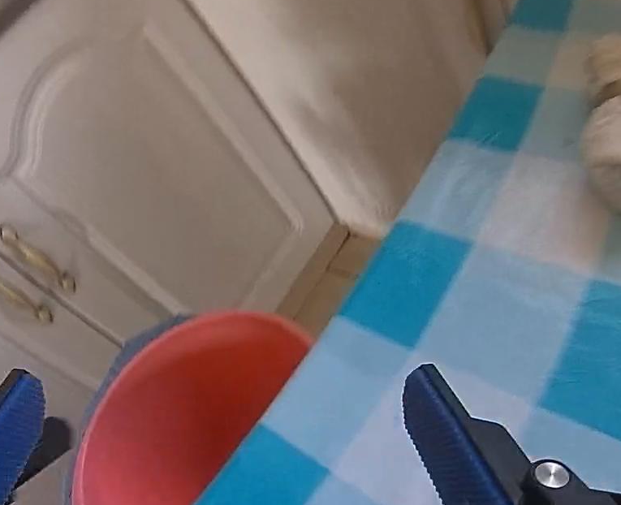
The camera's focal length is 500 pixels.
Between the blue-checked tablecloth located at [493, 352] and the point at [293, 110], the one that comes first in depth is the blue-checked tablecloth located at [493, 352].
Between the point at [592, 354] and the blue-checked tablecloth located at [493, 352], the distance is 0.040 m.
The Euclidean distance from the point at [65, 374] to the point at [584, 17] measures 0.695 m.
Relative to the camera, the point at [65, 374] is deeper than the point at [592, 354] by 0.446 m.
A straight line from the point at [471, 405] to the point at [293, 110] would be 0.611 m long.
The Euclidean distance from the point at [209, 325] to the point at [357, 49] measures 0.356 m.
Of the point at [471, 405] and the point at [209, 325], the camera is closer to the point at [471, 405].
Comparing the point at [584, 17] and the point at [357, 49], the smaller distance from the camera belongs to the point at [584, 17].
